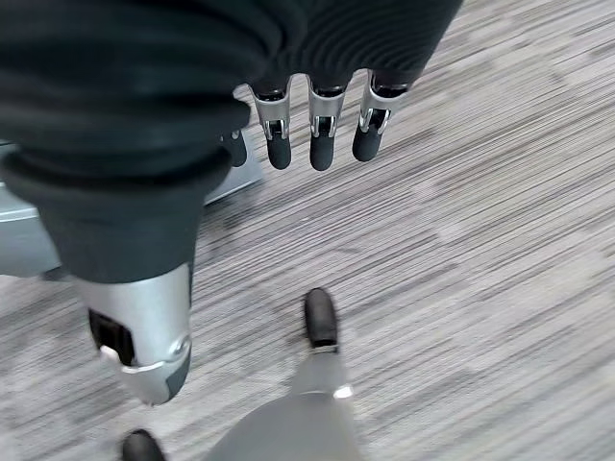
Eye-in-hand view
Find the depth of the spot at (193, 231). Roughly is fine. 0.07 metres
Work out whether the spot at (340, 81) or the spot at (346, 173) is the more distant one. the spot at (346, 173)
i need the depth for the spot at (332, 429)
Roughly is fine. 0.24 metres
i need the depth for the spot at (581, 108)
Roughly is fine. 0.71 metres
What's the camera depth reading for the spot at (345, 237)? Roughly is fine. 0.64 metres
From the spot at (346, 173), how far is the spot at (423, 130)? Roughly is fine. 0.21 metres
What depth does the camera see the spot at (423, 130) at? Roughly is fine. 0.70 metres
